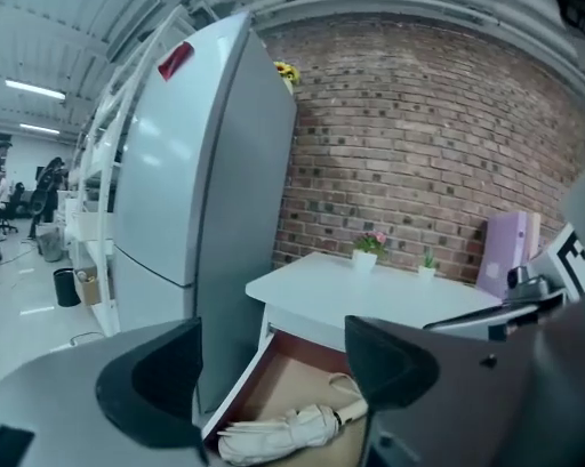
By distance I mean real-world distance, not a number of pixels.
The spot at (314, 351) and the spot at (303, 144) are 93.5cm apart.
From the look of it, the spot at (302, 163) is 89.9cm from the camera.
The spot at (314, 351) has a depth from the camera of 36.5cm.
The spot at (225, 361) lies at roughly 60.4cm from the camera.
